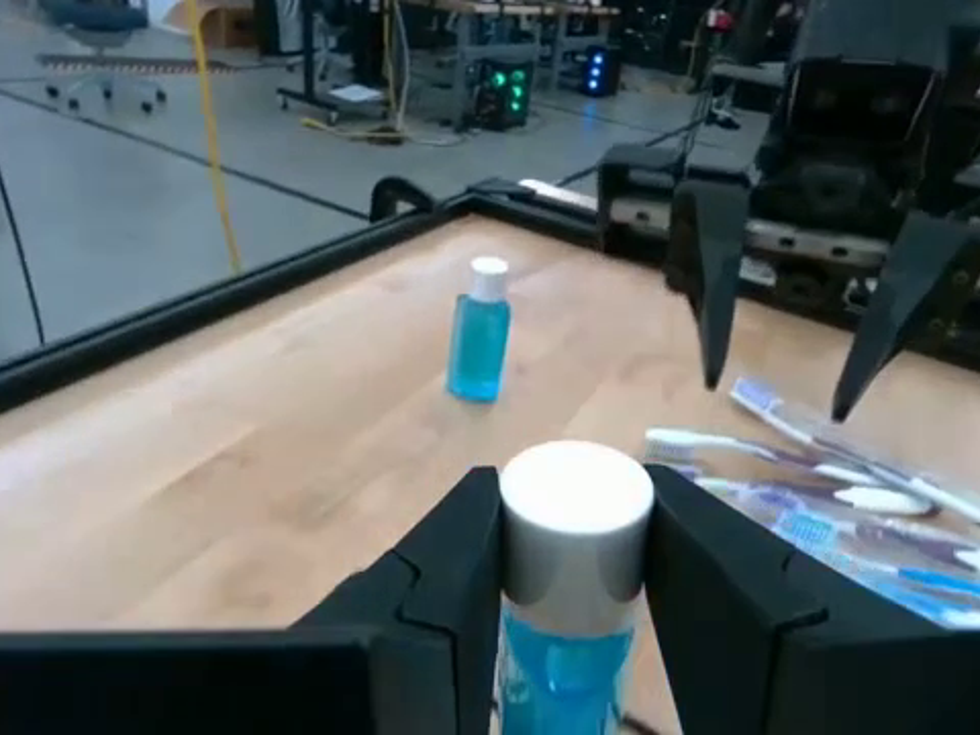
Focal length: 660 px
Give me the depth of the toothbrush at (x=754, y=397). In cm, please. 46.8 cm
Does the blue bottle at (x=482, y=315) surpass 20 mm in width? Yes
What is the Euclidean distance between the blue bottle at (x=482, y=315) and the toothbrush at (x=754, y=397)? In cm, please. 20.9 cm
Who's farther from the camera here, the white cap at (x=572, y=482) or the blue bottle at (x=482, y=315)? The blue bottle
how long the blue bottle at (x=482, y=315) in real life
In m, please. 0.091 m
